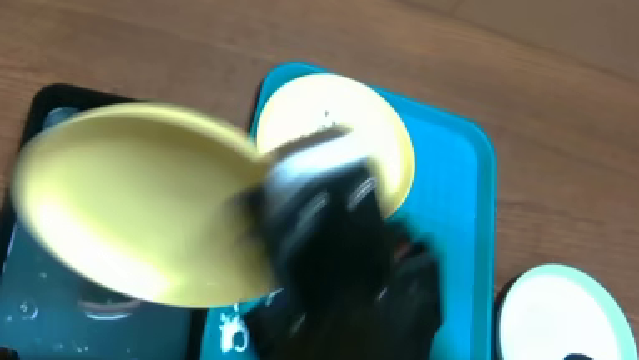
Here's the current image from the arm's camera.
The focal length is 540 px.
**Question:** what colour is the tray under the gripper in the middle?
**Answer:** bright blue

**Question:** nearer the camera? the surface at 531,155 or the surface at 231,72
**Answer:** the surface at 231,72

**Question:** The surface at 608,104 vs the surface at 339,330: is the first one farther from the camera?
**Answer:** yes

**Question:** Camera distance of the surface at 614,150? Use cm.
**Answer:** 79.2cm

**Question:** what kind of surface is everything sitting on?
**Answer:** a brown wooden surface

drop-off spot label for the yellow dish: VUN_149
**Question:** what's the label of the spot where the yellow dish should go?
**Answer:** the yellow dish should go to the spot labelled VUN_149.

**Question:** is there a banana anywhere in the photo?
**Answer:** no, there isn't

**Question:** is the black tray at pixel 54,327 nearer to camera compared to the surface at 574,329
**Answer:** yes

